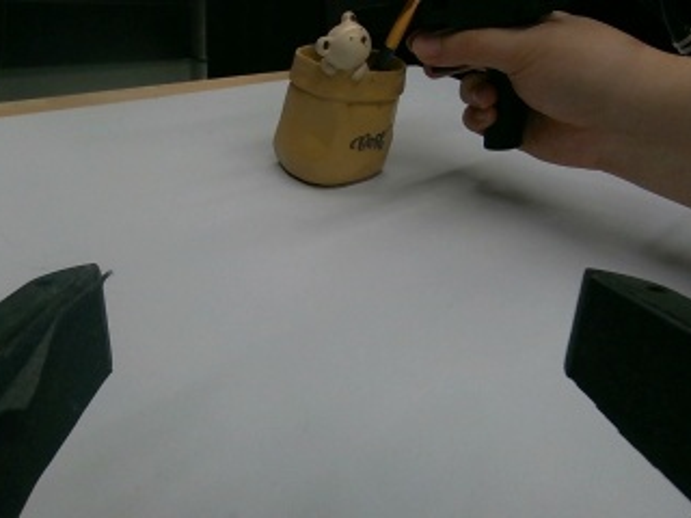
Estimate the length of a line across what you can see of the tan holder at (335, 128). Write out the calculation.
Physical size ≈ 7.2 cm
Edge pixels: (323, 184), (347, 72)
Size in the image = √((347 − 323)² + (184 − 72)²) = 115 px
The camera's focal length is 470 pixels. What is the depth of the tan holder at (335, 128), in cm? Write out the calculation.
Depth = focal length × physical size ÷ size in the image = 470 × 7.2 ÷ 115 = 29.4 cm
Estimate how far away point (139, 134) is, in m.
0.368
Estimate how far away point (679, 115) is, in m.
0.240
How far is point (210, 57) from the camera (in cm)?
176.5
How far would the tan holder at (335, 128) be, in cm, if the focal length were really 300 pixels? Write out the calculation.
Depth = focal length × physical size ÷ size in the image = 300 × 7.2 ÷ 115 = 18.8 cm
